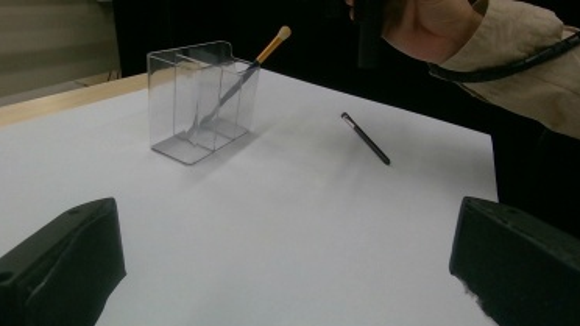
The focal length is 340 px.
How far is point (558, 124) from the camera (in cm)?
36.3
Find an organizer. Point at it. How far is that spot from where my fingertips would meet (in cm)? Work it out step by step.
Where the fingertips would meet: at (281, 209), depth ≈ 11.4 cm
Organizer: at (198, 102), depth ≈ 32.3 cm
Forward = object depth − fingertip depth = 32.3 − 11.4 = 20.9 cm
Right of the fingertips ≈ -6.1 cm
Down from the fingertips ≈ -8.9 cm
Total distance = √(forward² + right² + down²) = √(20.9² + (-6.1)² + (-8.9)²) = 23.5 cm
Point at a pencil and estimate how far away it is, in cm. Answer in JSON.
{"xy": [365, 139], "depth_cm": 47.0}
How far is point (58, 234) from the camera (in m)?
0.070
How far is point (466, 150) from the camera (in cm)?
50.1
